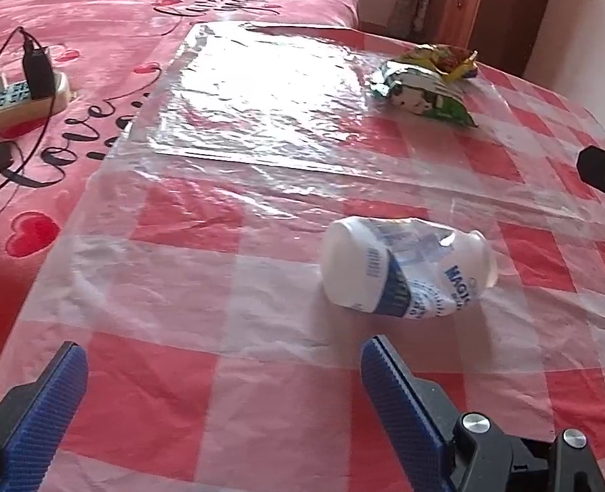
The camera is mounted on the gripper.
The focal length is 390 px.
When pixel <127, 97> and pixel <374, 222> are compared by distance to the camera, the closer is pixel <374, 222>.
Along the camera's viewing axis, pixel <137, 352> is 14.8cm out.
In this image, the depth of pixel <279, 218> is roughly 21.4cm.
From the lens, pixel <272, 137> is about 26.8cm away.
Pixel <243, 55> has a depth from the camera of 36.9cm.
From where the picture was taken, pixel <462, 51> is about 34.5cm away.
